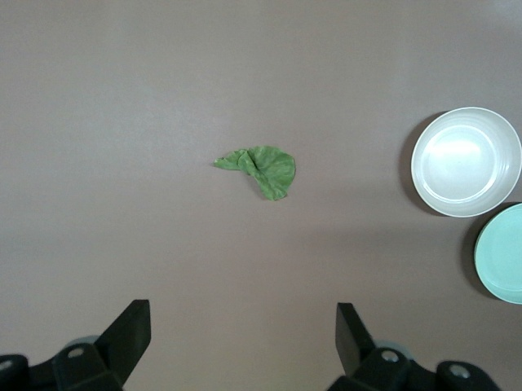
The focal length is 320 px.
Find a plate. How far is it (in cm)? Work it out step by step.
Pixel: (466, 158)
Endpoints: (466, 107), (466, 216)
Apparent size = 216 − 107 = 109 px
Actual size ≈ 19.6 cm
Distance from the camera = focal length × actual size ÷ apparent size = 320 × 19.6 ÷ 109 = 57.5 cm
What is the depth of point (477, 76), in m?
0.568
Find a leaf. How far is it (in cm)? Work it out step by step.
Pixel: (272, 167)
Endpoints: (237, 150), (291, 184)
Apparent size = √((291 − 237)² + (184 − 150)²) = 64 px
Actual size ≈ 11.8 cm
Distance from the camera = focal length × actual size ÷ apparent size = 320 × 11.8 ÷ 64 = 59.0 cm
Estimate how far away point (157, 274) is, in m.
0.622
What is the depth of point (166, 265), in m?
0.620
